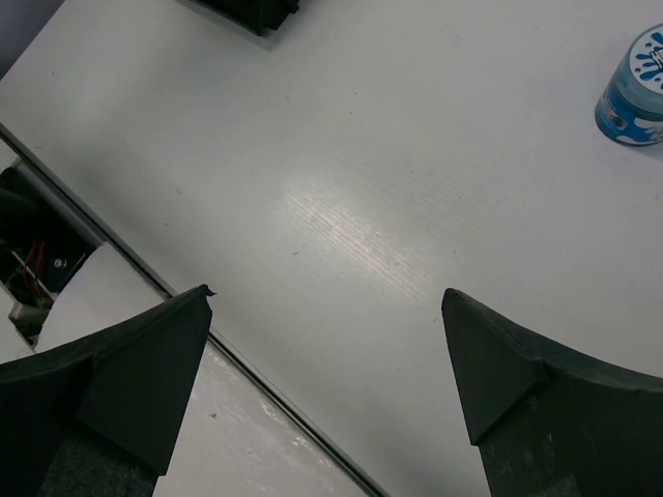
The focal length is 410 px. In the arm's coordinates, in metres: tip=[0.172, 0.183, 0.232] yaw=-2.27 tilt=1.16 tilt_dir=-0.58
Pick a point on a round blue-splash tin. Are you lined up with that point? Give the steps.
Round blue-splash tin: pixel (629, 108)
Going straight down, the gripper lands at: (406, 333)
Offset right in the picture ≈ 0.182 m
Offset up in the picture ≈ 0.160 m
Picture right, in the arm's axes = (cos(yaw), sin(yaw)) = (cos(-2.27), sin(-2.27)) = (-0.644, -0.765)
Picture up, in the arm's axes = (-sin(yaw), cos(yaw)) = (0.765, -0.644)
Move = offset right * picture right + offset up * picture up = 0.182 * (-0.644, -0.765) + 0.160 * (0.765, -0.644) = (0.005, -0.242) m
Target = tip + move = (0.172, 0.183) + (0.005, -0.242) = (0.177, -0.059) m
Length of the move = sqrt(0.005^2 + (-0.242)^2) = 0.242 m
Lined up (within 0.02 m)? 0.242 >= 0.02, so no
